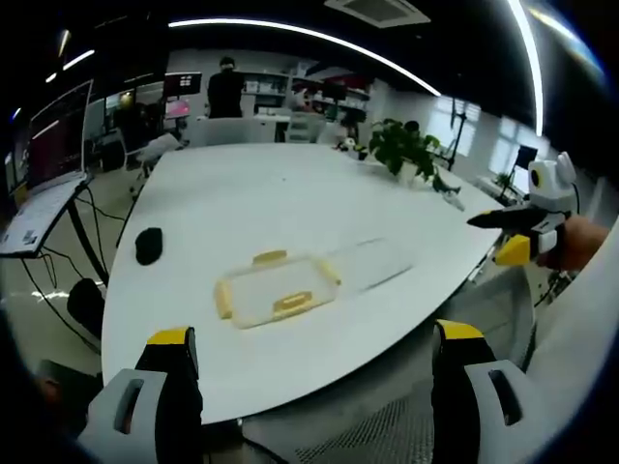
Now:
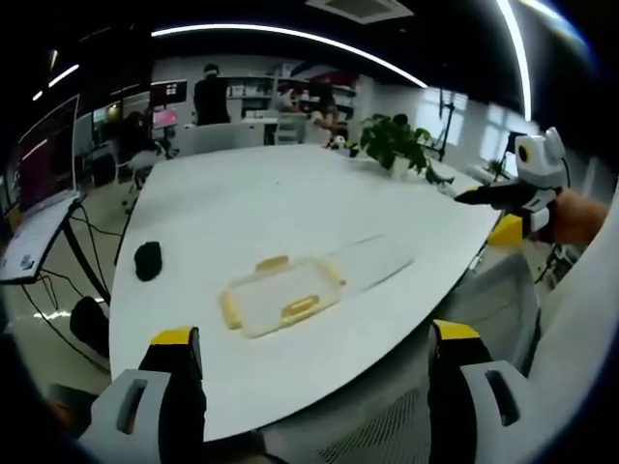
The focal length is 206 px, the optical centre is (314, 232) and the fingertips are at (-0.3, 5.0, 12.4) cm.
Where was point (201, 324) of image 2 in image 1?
[195, 314]
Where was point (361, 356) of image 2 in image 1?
[351, 355]
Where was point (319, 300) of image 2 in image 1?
[312, 296]
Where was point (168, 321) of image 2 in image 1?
[163, 307]
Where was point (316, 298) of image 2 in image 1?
[309, 294]
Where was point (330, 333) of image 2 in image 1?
[321, 330]
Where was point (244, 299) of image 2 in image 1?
[237, 290]
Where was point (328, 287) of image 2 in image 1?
[323, 285]
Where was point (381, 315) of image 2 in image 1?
[375, 317]
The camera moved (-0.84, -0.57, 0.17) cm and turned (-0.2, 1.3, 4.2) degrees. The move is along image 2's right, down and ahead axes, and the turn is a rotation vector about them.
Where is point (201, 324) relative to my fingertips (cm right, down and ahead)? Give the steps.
Match in image 1: (195, 314)
Lens distortion: too large to triangulate
Depth ≈ 24.8 cm
Right of the camera ≈ -16.7 cm
Down from the camera ≈ 13.5 cm
Offset = (right, down, depth) - fingertips = (-16.7, 13.5, 24.8) - (-0.3, 5.0, 12.4) = (-16.4, 8.5, 12.4) cm
Would the fingertips close on that exact spot? no
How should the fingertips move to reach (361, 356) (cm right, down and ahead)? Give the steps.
Match in image 1: (351, 355)
Lens distortion: too large to triangulate
Depth ≈ 24.2 cm
Right of the camera ≈ 6.4 cm
Down from the camera ≈ 17.0 cm
Offset = (right, down, depth) - fingertips = (6.4, 17.0, 24.2) - (-0.3, 5.0, 12.4) = (6.7, 12.0, 11.8) cm
Would the fingertips close on that exact spot? no
